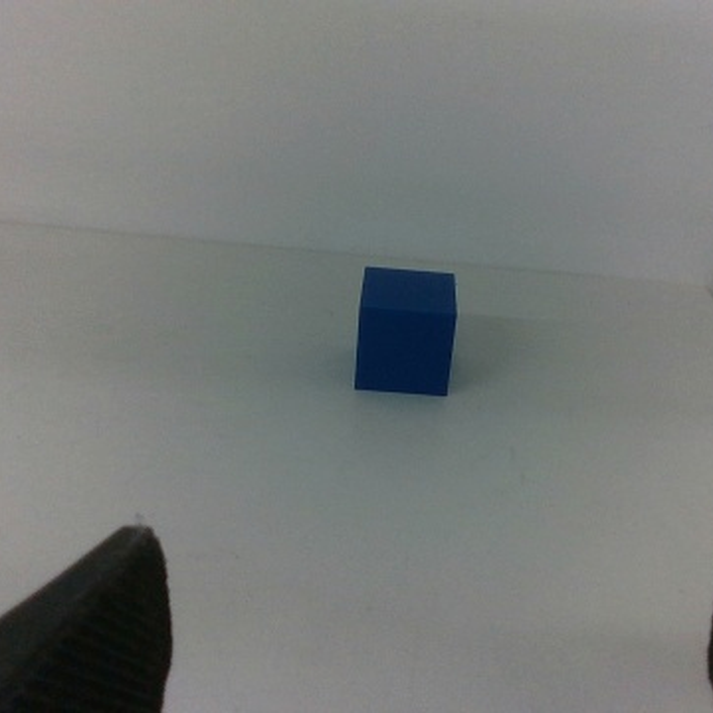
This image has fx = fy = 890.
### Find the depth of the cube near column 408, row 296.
Estimated at 18.8 inches.

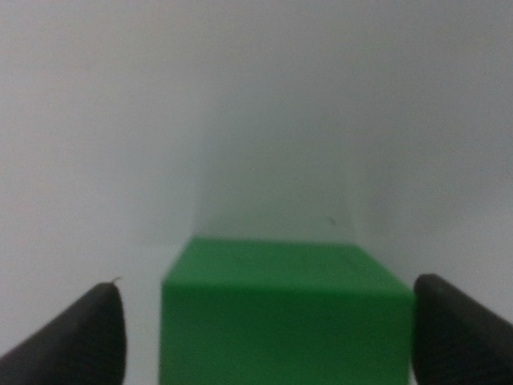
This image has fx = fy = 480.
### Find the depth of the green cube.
Estimated at 4.1 inches.

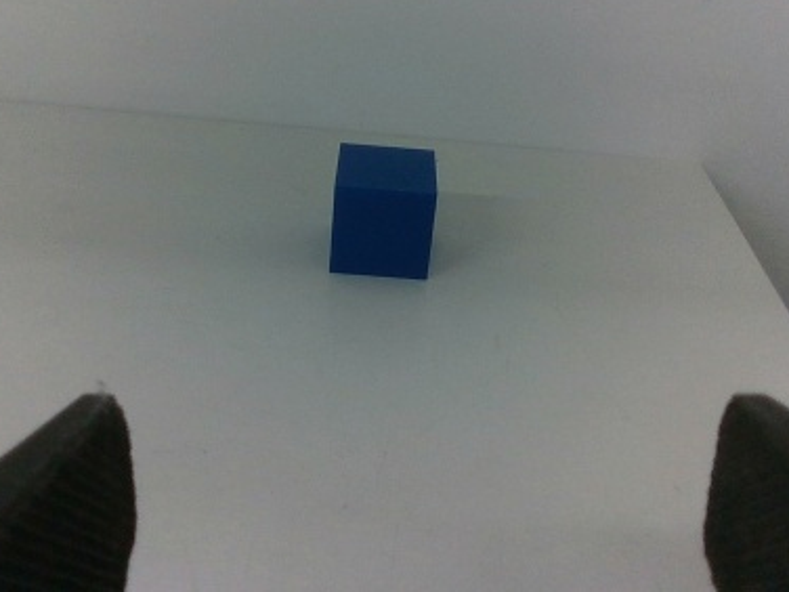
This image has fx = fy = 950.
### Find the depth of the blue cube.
Estimated at 18.7 inches.

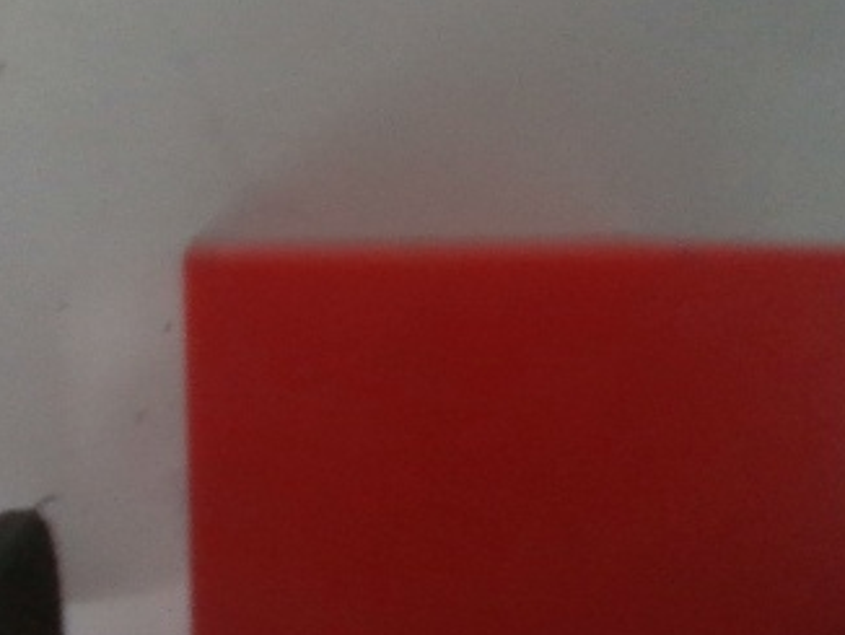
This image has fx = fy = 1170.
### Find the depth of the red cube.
Estimated at 3.9 inches.

